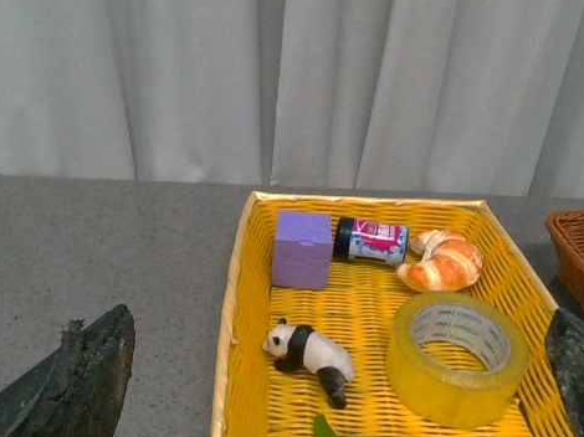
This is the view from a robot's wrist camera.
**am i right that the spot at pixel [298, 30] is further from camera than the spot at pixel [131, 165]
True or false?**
false

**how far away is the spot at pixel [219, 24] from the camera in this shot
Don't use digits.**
sixty-one centimetres

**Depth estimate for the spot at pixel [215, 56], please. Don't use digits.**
sixty-three centimetres

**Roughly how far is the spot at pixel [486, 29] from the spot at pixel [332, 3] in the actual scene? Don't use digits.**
twenty centimetres

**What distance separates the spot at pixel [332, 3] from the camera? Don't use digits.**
fifty-nine centimetres

